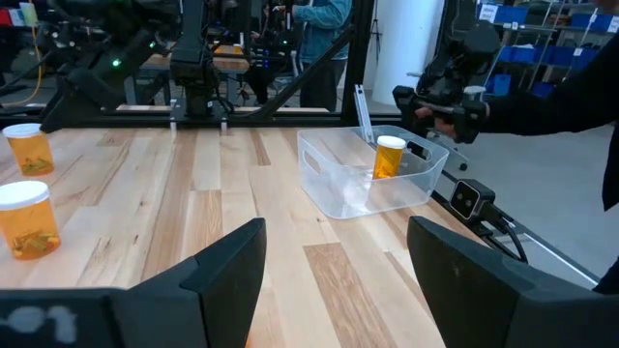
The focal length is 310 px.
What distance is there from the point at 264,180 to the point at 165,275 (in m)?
0.45

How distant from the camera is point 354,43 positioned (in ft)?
2.39

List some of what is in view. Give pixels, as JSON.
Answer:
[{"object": "basket", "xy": [319, 169]}]

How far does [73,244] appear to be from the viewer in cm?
33.4

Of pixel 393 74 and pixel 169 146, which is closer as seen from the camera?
pixel 169 146

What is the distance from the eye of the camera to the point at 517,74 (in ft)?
13.01

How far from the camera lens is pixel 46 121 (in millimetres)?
412

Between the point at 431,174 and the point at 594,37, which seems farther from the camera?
the point at 594,37

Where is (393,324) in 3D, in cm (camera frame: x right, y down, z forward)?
(7.3, 13.3, 28.0)

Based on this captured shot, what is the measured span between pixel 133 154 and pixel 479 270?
60.1cm

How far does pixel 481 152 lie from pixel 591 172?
0.93 m

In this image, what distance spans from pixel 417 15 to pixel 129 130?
3466 mm

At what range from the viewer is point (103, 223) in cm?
37.1

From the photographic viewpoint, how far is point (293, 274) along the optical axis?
1.067 feet

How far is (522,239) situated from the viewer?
1.286 ft

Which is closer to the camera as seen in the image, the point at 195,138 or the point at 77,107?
the point at 77,107

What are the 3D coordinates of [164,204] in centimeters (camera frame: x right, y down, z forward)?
(-19.7, 3.7, 41.9)

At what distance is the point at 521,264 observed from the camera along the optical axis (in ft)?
0.23
